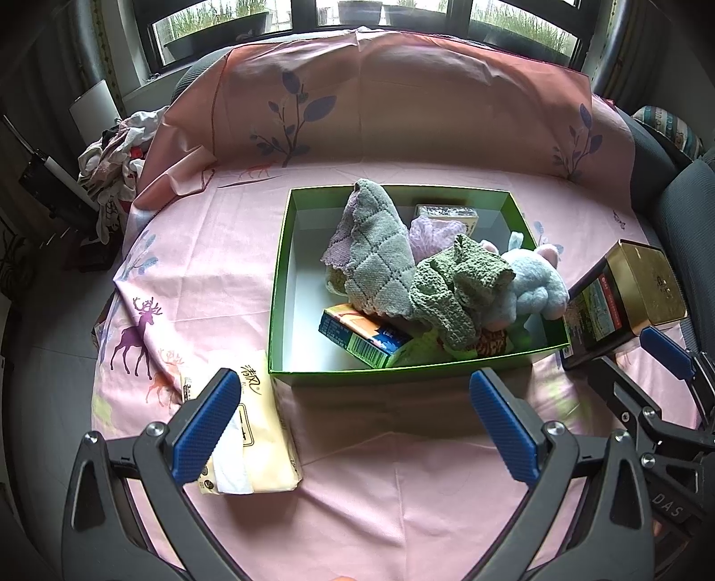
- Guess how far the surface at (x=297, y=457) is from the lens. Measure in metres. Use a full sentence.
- The surface at (x=297, y=457) sits 0.214 metres from the camera.
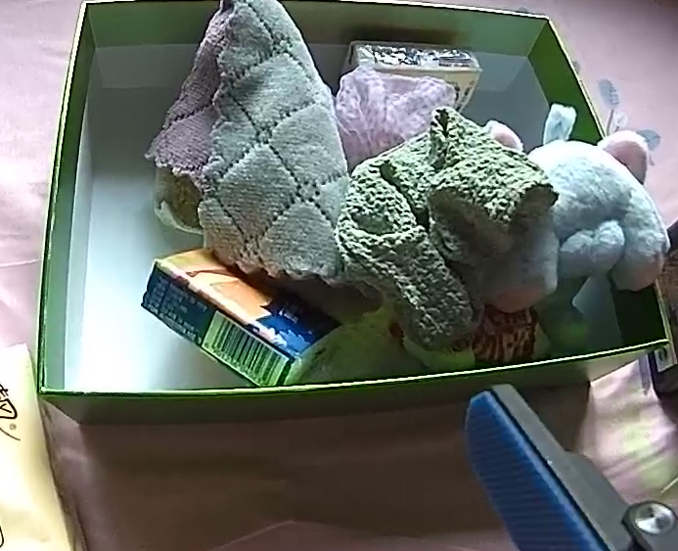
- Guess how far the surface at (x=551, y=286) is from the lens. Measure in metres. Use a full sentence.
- The surface at (x=551, y=286) sits 0.239 metres from the camera.
